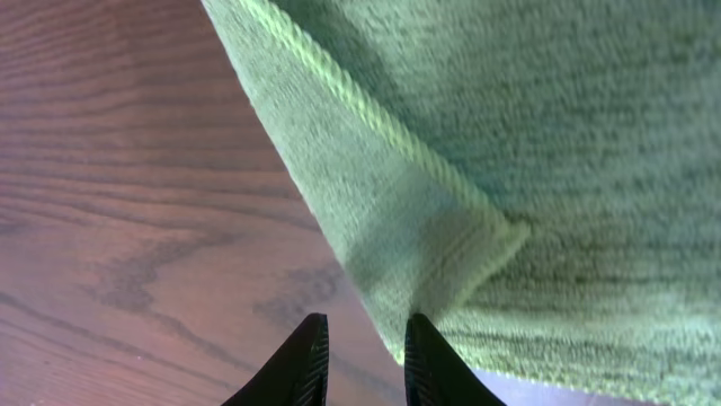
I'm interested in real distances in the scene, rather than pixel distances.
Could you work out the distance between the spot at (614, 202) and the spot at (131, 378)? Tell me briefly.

About 0.25 m, straight-line.

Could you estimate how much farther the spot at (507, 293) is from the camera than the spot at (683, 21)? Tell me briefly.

0.03 m more distance.

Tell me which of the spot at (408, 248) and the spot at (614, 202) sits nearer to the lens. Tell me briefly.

The spot at (614, 202) is in front.

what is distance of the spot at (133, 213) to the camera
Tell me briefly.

0.15 m from the camera.

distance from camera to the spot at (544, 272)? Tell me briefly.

Looks like 0.08 m.

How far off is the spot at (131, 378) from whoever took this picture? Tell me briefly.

I'd say 0.21 m.

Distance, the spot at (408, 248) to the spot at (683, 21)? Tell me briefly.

approx 0.07 m

